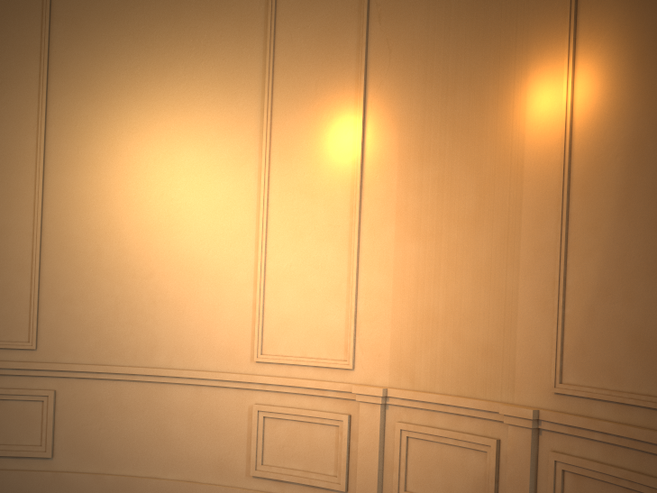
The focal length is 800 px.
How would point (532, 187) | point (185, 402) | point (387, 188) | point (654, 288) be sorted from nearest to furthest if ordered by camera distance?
point (654, 288) < point (532, 187) < point (387, 188) < point (185, 402)

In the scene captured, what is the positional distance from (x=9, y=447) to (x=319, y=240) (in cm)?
248

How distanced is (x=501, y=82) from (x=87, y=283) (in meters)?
2.94

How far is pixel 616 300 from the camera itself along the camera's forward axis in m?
3.31

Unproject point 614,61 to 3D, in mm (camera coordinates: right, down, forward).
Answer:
(1212, -780, 3458)

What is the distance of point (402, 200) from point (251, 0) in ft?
5.66

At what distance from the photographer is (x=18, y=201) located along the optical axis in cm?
534

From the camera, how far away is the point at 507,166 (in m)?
3.96

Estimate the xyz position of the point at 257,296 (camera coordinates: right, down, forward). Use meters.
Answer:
(-0.44, 0.31, 4.95)

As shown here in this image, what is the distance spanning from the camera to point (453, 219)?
4209mm

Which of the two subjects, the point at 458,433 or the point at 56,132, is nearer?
the point at 458,433

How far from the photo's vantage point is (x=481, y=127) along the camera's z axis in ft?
13.5

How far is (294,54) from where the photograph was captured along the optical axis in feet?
16.5

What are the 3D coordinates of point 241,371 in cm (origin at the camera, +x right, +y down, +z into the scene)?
(-54, 79, 498)

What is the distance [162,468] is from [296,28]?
2904mm

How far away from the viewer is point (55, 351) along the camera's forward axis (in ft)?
17.3

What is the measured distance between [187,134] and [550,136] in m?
2.46

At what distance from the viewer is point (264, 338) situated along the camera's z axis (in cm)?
493

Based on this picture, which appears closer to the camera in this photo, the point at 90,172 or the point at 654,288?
the point at 654,288

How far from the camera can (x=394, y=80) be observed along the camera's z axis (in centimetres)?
458

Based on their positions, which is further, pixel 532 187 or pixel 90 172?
pixel 90 172

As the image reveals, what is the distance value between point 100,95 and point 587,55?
320 cm

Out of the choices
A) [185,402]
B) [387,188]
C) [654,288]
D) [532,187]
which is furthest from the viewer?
[185,402]
